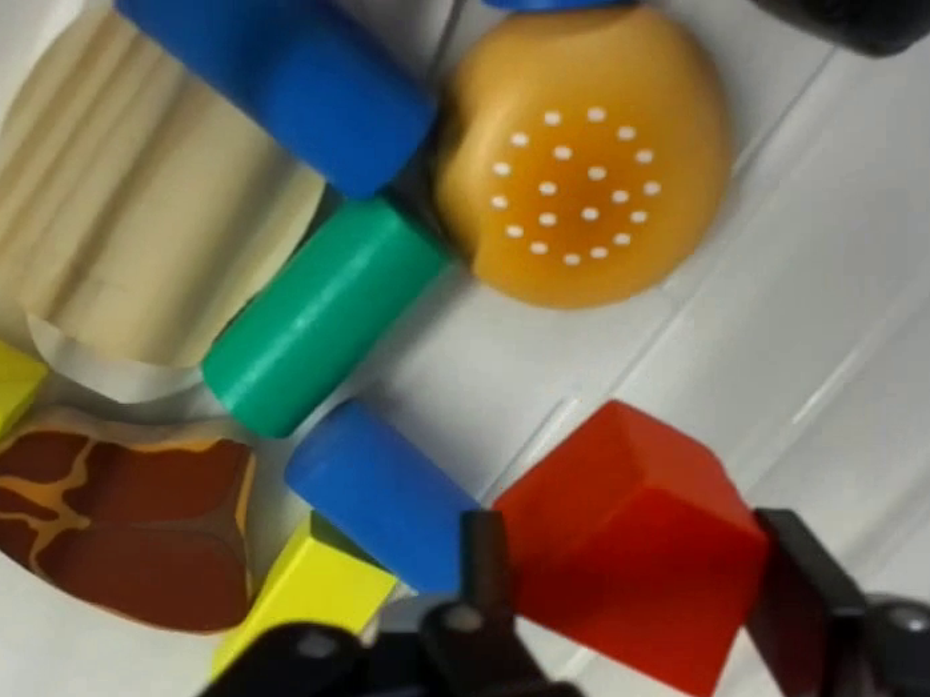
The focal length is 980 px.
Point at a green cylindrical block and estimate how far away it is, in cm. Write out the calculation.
Location: (305, 332)
Edge pixels: (232, 412), (409, 220)
Size in pixels = sqrt((409 - 232)**2 + (412 - 220)**2) = 261 px
True size ~ 6.0 cm
Distance = focal length * true size / size in pixels = 980 * 6.0 / 261 = 22.5 cm
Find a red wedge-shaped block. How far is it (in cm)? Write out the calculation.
Location: (636, 539)
Edge pixels: (516, 483), (756, 596)
Size in pixels = sqrt((756 - 516)**2 + (596 - 483)**2) = 265 px
True size ~ 4.4 cm
Distance = focal length * true size / size in pixels = 980 * 4.4 / 265 = 16.3 cm
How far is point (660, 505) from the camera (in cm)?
14.9
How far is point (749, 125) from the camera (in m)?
0.232
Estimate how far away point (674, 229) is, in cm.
22.1
